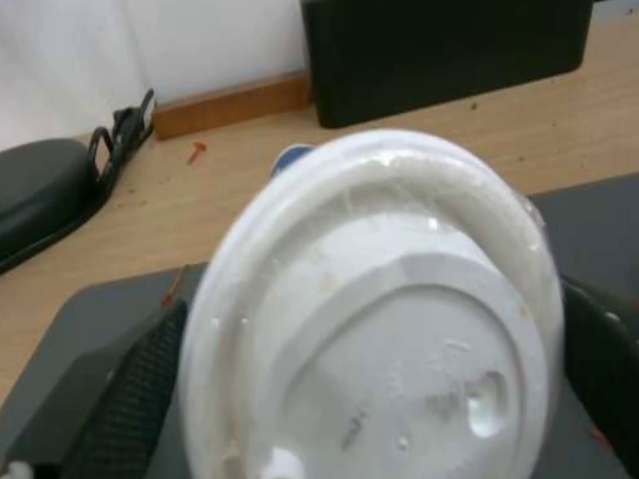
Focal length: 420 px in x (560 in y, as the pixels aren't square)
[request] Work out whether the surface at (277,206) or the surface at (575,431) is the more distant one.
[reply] The surface at (575,431).
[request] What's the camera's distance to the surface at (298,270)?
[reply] 0.082 meters.
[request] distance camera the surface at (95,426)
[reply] 0.076 meters.
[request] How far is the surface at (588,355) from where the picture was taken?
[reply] 0.094 meters.
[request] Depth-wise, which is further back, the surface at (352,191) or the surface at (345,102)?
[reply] The surface at (345,102).
